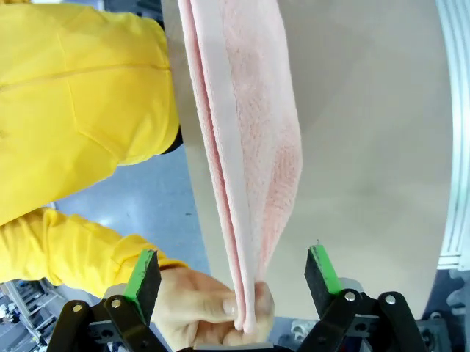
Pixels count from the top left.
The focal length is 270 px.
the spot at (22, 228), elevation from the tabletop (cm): 39
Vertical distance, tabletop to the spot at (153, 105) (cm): 7
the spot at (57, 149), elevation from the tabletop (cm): 30
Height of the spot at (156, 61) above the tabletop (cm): 4
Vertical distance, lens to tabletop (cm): 53
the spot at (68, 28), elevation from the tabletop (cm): 25
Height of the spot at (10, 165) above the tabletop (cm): 39
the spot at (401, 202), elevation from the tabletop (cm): 0
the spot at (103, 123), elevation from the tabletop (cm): 20
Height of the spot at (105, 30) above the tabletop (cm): 17
